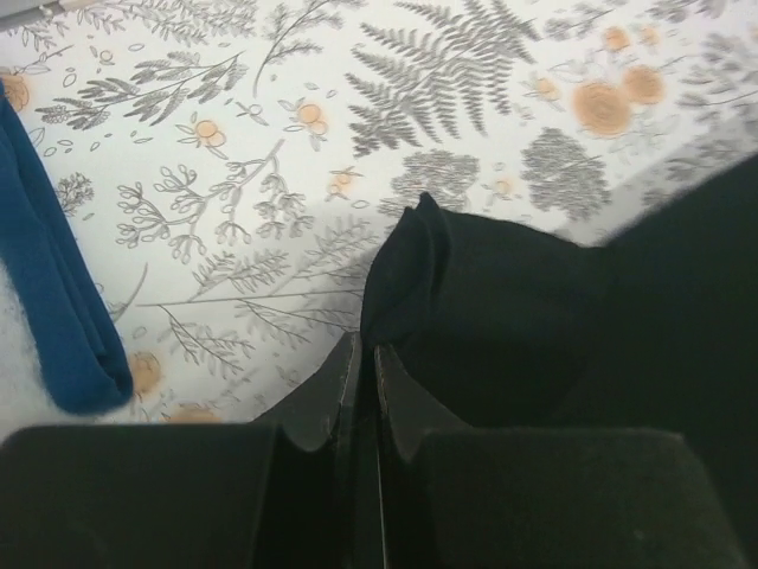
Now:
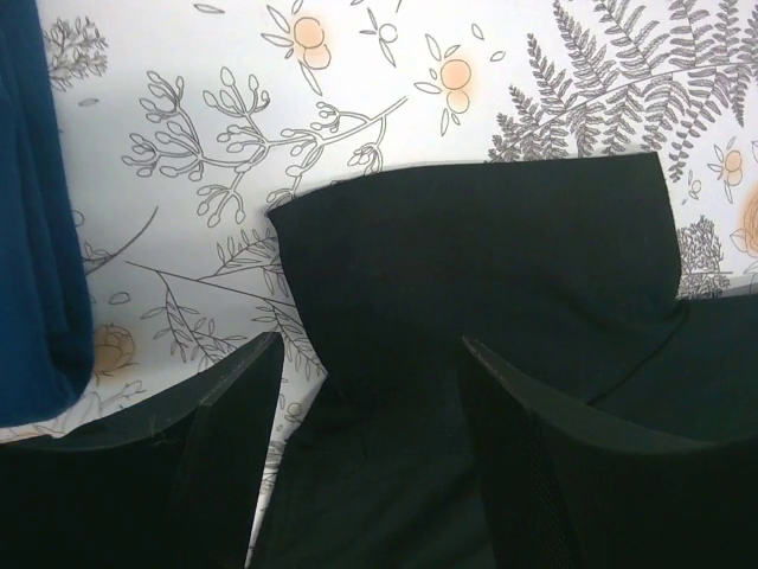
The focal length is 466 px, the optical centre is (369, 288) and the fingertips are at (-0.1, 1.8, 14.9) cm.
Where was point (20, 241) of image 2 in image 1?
[62, 293]
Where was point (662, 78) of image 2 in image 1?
[454, 60]
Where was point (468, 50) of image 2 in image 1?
[310, 98]
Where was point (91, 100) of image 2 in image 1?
[90, 214]
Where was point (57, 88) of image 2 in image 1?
[68, 215]
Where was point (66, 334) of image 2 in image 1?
[107, 355]
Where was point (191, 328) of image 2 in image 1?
[194, 337]
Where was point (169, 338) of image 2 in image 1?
[181, 349]
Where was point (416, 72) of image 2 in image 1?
[282, 123]
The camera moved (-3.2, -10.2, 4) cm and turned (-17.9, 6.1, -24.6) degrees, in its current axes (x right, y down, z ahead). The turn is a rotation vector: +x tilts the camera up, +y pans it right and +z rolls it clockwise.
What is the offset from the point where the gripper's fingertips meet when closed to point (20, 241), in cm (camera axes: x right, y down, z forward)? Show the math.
Match in image 1: (62, 293)
Lens distortion: small
Corrected for the turn = (62, 293) rotated by (17.9, -6.1, 24.6) degrees = (16, -28)
Parallax in y = -28 − 241 = -269 px
Pixels from centre = -28 − 288 = -316 px
Depth = (focal length × move down − pixels from centre × move ahead) / parallax = (466 × (-10.2) − (-316) × 4) / (-269) = (-4753.2 − (-1264)) / (-269) = -3489.2 / (-269) = 13.0 cm
Right of the camera ≈ -9.9 cm
Down from the camera ≈ -1.3 cm
From the fingertips = (right, down, depth) − fingertips = (-9.9, -1.3, 13.0) − (-0.1, 1.8, 14.9) = (-9.8, -3.1, -1.9) cm
If I closed now, would that point be between the fingertips? no
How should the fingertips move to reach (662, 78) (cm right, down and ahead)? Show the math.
Match in image 1: (454, 60)
Lens distortion: small
Corrected for the turn = (454, 60) rotated by (17.9, -6.1, 24.6) degrees = (555, -83)
Parallax in y = -83 − 78 = -161 px
Pixels from centre = -83 − 288 = -371 px
Depth = (focal length × move down − pixels from centre × move ahead) / parallax = (466 × (-10.2) − (-371) × 4) / (-161) = (-4753.2 − (-1484)) / (-161) = -3269.2 / (-161) = 20.3 cm
Right of the camera ≈ 13.0 cm
Down from the camera ≈ -9.3 cm
From the fingertips = (right, down, depth) − fingertips = (13.0, -9.3, 20.3) − (-0.1, 1.8, 14.9) = (13.1, -11.1, 5.4) cm
If I closed now, would that point be between the fingertips? no
